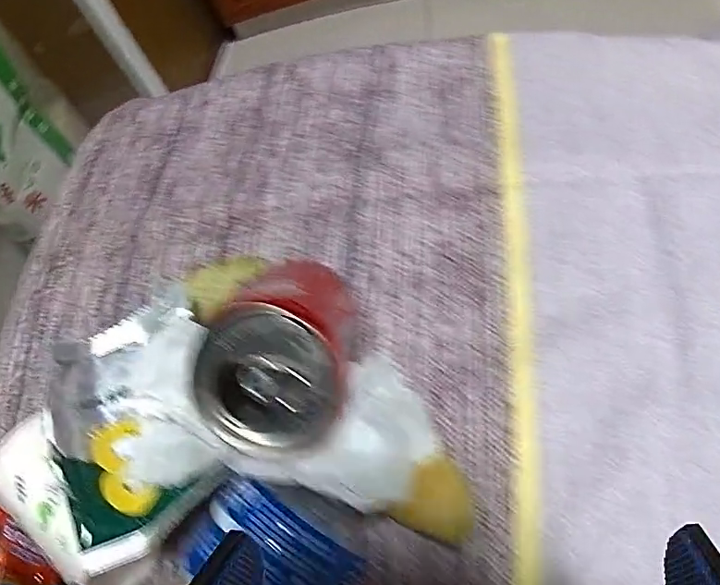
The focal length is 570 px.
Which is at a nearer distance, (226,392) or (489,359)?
(226,392)

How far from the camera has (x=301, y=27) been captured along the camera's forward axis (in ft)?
4.463

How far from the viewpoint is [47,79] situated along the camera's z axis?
92.6 cm

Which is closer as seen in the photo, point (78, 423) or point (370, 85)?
point (78, 423)

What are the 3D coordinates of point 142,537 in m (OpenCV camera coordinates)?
(-0.101, 0.103, 0.224)

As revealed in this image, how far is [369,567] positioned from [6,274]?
4.528ft

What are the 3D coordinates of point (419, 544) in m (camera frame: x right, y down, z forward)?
(0.023, 0.109, 0.228)

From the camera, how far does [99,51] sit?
0.948 metres

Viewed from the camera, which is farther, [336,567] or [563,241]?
[563,241]

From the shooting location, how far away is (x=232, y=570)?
3.83 inches

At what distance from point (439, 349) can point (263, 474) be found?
0.354 feet

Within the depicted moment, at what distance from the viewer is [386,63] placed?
0.394m

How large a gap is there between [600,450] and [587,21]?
46.46 inches

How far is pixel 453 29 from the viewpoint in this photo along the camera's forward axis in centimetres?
119.3

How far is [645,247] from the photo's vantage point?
0.870 ft

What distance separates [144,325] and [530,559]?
22.5 centimetres

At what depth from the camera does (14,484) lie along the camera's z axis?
0.236 m

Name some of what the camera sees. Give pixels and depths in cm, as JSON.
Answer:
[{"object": "can", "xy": [275, 371], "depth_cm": 19.4}]
